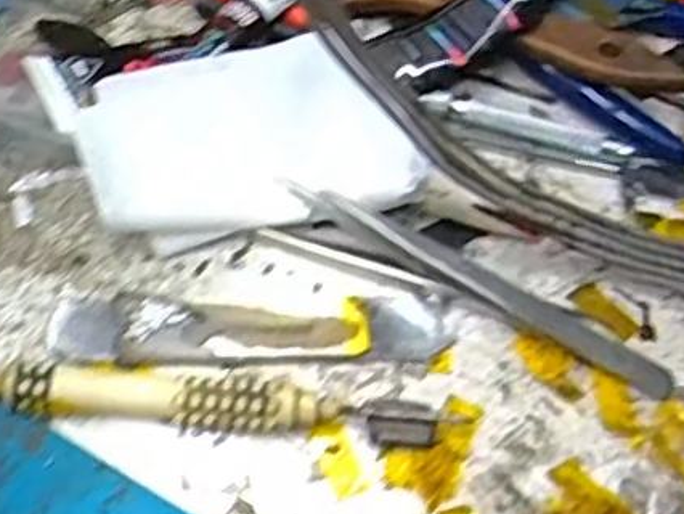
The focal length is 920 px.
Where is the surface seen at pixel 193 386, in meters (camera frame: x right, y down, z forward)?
(-0.040, 0.034, 0.249)

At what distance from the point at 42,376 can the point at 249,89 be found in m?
0.105

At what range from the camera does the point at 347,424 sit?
0.843 ft

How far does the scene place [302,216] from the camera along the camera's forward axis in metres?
0.285

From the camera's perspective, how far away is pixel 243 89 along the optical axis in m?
0.281

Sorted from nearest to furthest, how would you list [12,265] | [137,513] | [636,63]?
[137,513], [12,265], [636,63]

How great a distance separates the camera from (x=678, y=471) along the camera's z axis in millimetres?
267

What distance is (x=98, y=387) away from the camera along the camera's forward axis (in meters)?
0.246

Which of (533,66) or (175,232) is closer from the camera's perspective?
(175,232)

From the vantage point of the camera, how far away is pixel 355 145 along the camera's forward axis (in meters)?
0.286

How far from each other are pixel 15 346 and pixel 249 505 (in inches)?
3.15

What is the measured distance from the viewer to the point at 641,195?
0.319 meters

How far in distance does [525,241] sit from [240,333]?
0.321 ft

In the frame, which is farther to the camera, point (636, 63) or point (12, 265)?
point (636, 63)

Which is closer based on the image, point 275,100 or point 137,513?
point 137,513

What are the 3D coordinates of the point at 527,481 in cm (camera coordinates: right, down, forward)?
(4.8, 5.9, 25.9)

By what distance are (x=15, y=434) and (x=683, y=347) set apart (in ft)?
0.637

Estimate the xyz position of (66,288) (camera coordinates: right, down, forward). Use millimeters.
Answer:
(-83, 9, 272)

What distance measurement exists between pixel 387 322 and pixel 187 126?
86 mm

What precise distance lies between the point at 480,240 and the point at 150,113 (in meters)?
0.112

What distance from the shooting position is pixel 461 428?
0.262 m

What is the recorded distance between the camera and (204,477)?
24.8 centimetres

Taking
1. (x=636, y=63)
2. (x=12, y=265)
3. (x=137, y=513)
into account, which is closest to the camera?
(x=137, y=513)
